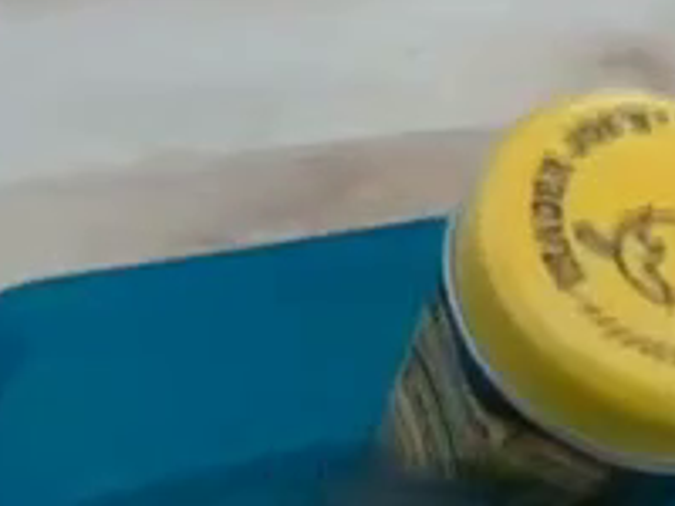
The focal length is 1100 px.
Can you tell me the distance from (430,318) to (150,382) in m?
0.053

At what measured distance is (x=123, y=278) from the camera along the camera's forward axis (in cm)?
17.0

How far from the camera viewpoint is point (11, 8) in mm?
287

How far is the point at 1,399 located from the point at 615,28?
0.213 m

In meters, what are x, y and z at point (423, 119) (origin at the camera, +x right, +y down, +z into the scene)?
(0.022, -0.033, 0.285)

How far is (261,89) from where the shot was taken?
0.930 ft

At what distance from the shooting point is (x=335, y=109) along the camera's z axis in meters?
0.283

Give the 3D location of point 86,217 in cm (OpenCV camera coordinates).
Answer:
(-5.7, -0.7, 25.5)

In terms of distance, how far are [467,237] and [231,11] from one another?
0.593 feet

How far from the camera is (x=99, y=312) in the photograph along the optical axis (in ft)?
0.559

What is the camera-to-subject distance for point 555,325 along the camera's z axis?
0.122 meters

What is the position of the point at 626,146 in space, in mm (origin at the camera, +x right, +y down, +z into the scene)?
(36, -13, 138)

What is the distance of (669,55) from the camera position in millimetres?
310

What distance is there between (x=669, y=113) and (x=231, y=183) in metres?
0.139

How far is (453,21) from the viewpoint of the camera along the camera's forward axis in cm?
30.6

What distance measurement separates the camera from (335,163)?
27.3cm

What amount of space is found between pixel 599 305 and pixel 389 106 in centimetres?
16.8
